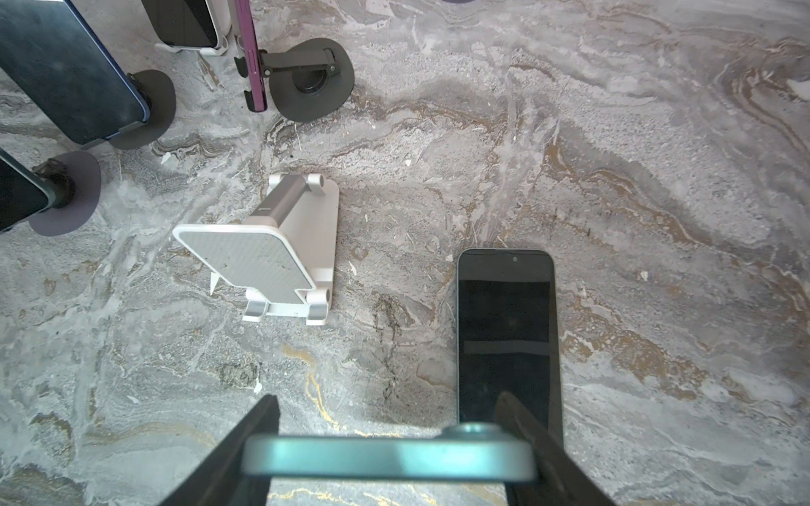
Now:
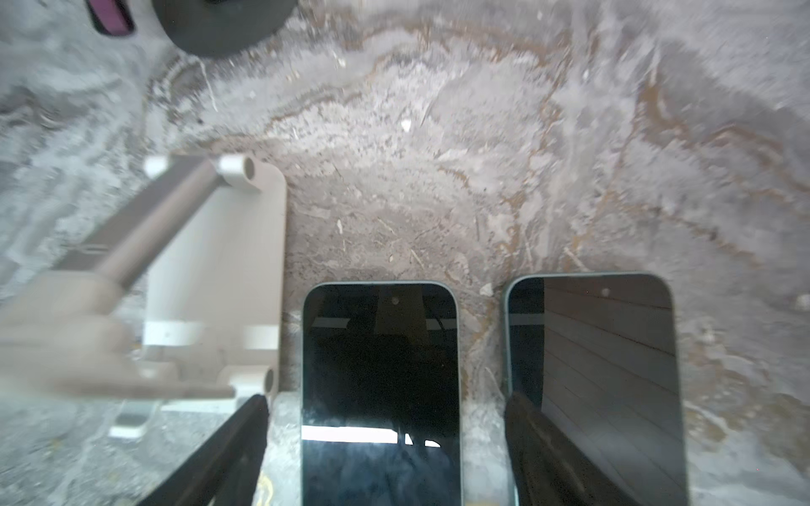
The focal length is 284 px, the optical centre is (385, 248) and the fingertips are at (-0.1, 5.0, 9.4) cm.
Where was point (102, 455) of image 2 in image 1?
[220, 340]
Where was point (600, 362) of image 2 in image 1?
[510, 300]
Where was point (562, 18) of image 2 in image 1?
[502, 106]
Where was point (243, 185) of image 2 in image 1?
[318, 190]
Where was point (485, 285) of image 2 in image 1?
[449, 255]
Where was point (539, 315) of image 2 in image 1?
[476, 273]
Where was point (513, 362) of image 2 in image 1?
[459, 300]
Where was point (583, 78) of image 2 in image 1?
[512, 140]
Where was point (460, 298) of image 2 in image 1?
[433, 262]
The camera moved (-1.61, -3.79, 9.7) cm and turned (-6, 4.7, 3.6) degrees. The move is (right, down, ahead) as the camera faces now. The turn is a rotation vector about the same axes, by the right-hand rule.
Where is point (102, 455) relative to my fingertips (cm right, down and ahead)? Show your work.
Match in image 1: (220, 340)
Lens distortion: small
With the camera's turn undone = (220, 340) rotated by (6, -4.7, -3.6) degrees = (198, 323)
Parallax in y = 323 - 455 = -132 px
Pixels from centre = 323 - 248 = 75 px
Depth = (focal length × move down - pixels from centre × move ahead) / parallax = (284 × (-3.79) - 75 × 9.7) / (-132) = (-1076.36 - 727.5) / (-132) = -1803.86 / (-132) = 13.7 cm
Right of the camera ≈ -13.7 cm
Down from the camera ≈ 9.5 cm
Offset = (right, down, depth) - fingertips = (-13.7, 9.5, 13.7) - (-0.1, 5.0, 9.4) = (-13.6, 4.5, 4.3) cm
Between the fingers? no
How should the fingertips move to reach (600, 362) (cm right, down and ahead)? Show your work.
Match in image 1: (510, 300)
Lens distortion: small
With the camera's turn undone = (510, 300) rotated by (6, -4.7, -3.6) degrees = (484, 262)
Parallax in x = 484 - 600 = -116 px
Pixels from centre = 484 - 385 = 99 px
Depth = (focal length × move right - pixels from centre × move ahead) / parallax = (284 × (-1.61) - 99 × 9.7) / (-116) = (-457.24 - 960.3) / (-116) = -1417.54 / (-116) = 12.2 cm
Right of the camera ≈ 9.3 cm
Down from the camera ≈ 4.6 cm
Offset = (right, down, depth) - fingertips = (9.3, 4.6, 12.2) - (-0.1, 5.0, 9.4) = (9.4, -0.4, 2.8) cm
Between the fingers? no
